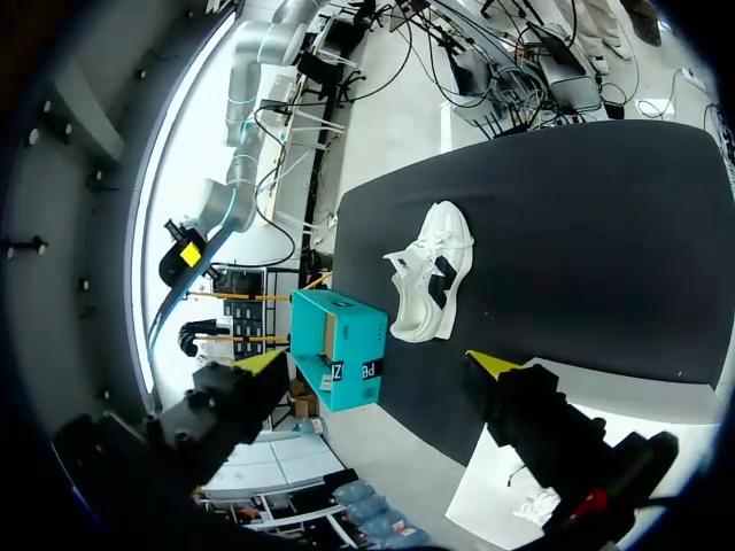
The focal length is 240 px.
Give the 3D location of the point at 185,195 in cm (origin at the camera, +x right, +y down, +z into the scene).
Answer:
(-249.2, -98.2, 238.5)

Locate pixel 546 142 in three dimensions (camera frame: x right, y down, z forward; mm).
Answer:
(308, -226, 305)

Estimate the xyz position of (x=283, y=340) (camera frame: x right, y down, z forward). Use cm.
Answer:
(-116.9, 91.7, 289.8)

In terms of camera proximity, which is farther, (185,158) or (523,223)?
(185,158)

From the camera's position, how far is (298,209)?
3.397 m

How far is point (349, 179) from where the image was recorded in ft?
8.492

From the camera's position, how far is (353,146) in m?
2.592

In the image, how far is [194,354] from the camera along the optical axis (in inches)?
79.82

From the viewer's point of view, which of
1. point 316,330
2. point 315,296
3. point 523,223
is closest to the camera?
point 523,223

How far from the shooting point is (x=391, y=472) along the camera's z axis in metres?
1.654

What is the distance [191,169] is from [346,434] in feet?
12.831

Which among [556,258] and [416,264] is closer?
[556,258]

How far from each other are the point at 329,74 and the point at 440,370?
3381mm

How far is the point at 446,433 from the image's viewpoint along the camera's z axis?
0.445 metres

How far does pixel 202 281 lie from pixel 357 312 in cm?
292.0

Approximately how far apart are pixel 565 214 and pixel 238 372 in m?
0.436

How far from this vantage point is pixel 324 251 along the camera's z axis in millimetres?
3002

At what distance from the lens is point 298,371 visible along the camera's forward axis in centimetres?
345.2

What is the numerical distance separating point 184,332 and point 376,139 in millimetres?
2871

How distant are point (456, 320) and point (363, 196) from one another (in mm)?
535

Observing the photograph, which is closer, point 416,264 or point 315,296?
point 416,264

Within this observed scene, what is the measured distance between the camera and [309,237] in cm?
348.9

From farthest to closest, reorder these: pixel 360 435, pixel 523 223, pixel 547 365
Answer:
pixel 360 435, pixel 523 223, pixel 547 365
